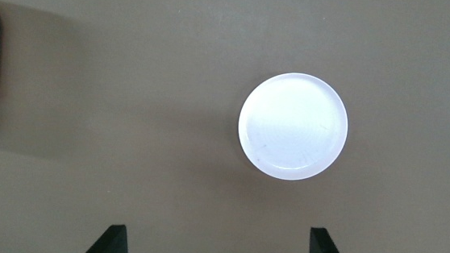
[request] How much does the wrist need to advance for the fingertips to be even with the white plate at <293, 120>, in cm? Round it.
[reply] About 38cm
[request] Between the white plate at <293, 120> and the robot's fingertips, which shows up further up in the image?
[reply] The white plate at <293, 120>
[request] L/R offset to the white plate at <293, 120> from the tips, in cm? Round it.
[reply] 10cm right
